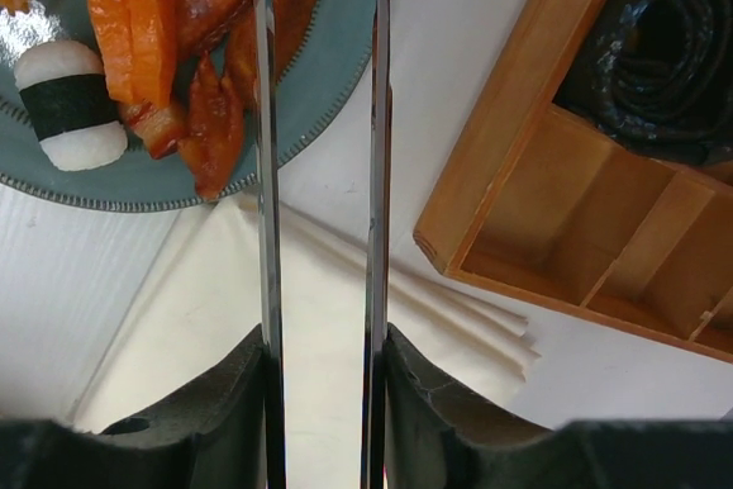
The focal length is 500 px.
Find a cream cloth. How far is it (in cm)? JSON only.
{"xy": [195, 308], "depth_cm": 26.1}
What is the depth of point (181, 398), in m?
0.088
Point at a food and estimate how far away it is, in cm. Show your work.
Position in the image: (60, 74)
Edge pixels: (32, 118), (107, 92)
Size in the image = √((107 − 32)² + (118 − 92)²) = 79 px
True size ≈ 2.9 cm
Depth = focal length × true size ÷ size in the image = 500 × 2.9 ÷ 79 = 18.4 cm
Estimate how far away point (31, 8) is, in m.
0.194
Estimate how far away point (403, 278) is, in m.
0.284
